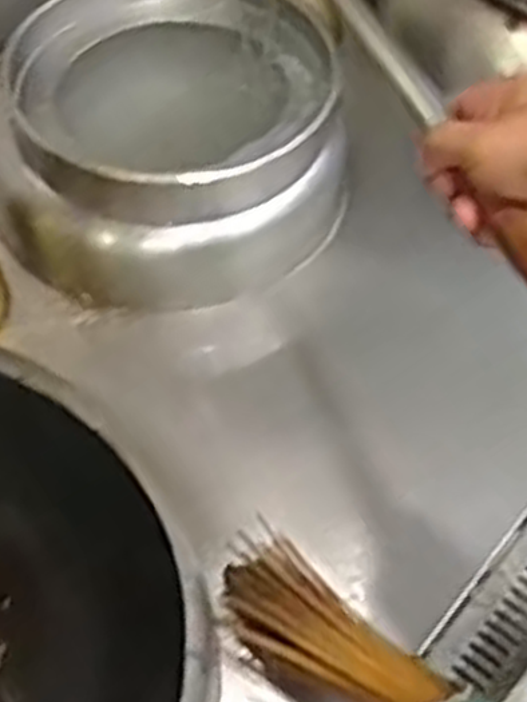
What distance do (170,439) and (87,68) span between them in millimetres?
381

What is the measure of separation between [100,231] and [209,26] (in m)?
0.226

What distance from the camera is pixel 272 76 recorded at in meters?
1.007

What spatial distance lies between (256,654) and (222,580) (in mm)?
61

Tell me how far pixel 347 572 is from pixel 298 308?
0.301 meters

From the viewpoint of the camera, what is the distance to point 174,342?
1.060 meters

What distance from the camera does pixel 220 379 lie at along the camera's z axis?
107.9 centimetres

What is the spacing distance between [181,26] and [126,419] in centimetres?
39.6

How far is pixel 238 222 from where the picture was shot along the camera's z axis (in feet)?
3.241

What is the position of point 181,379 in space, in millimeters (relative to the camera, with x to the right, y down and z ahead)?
(-86, 29, 1077)

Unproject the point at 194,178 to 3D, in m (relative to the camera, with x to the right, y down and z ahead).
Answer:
(-0.060, -0.149, 0.899)

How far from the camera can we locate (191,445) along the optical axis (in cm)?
108.8

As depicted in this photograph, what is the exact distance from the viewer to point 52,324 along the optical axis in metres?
1.014

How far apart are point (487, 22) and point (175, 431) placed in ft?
1.797

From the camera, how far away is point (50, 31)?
98.6cm

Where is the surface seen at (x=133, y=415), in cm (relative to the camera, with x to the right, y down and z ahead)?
(-13.5, 6.7, 107.4)

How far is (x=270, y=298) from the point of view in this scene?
103.2 cm

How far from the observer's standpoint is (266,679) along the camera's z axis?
2.550 feet
